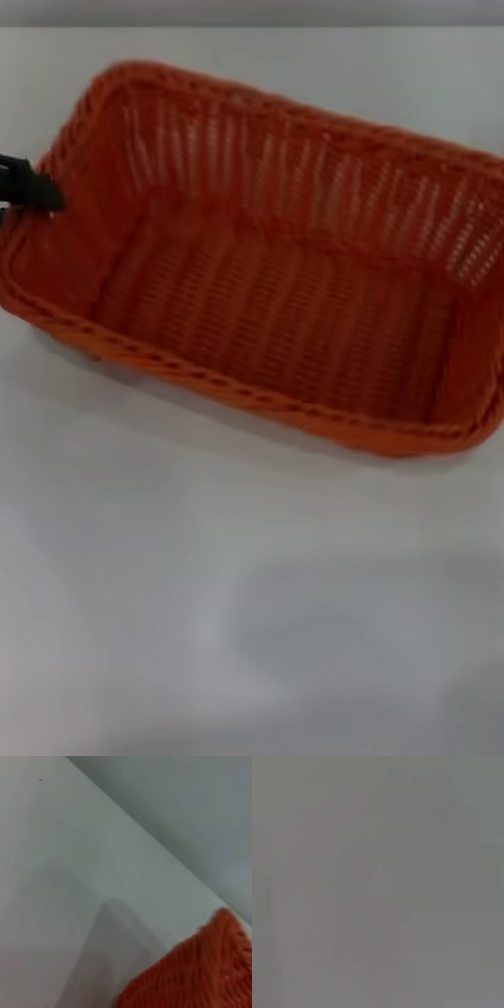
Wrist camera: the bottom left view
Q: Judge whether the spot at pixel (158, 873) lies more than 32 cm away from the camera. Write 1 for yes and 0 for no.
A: 1
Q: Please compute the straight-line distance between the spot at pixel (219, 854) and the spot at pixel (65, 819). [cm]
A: 20.9 cm
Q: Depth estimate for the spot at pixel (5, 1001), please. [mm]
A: 227 mm
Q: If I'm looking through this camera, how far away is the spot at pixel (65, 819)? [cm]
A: 32.9 cm
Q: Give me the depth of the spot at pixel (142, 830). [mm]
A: 427 mm
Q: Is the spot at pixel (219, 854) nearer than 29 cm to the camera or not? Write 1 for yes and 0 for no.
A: 0
